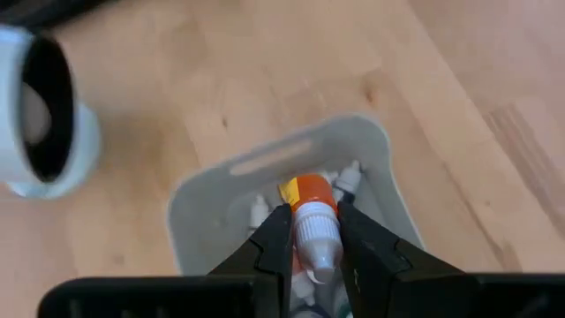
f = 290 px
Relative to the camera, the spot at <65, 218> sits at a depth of 27.5cm.
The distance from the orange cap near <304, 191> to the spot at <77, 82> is 32.4cm.
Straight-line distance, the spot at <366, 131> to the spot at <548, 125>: 13.8cm.
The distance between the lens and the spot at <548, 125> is 22.1cm.
